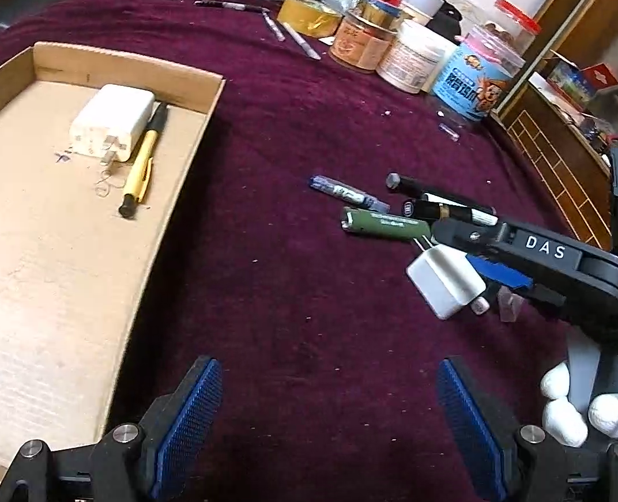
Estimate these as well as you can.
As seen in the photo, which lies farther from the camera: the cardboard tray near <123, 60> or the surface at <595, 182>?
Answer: The surface at <595, 182>, by depth.
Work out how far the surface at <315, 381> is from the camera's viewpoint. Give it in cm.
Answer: Approximately 17.6 cm.
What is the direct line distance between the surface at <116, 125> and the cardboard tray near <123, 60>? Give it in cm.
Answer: That's roughly 9.3 cm.
